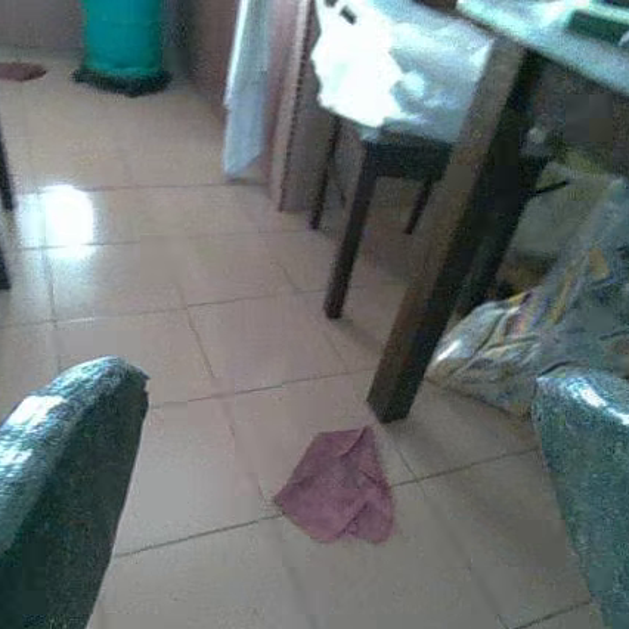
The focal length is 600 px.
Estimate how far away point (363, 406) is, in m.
1.203
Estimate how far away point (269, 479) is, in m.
1.047
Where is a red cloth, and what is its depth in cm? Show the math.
Location: (335, 495)
Edge pixels: (274, 498), (387, 482)
Span in the image = √((387 − 274)² + (498 − 482)²) = 114 px
True span ≈ 20.7 cm
Depth = focal length × true span ÷ span in the image = 600 × 20.7 ÷ 114 = 108.9 cm
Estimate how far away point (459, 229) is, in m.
0.887
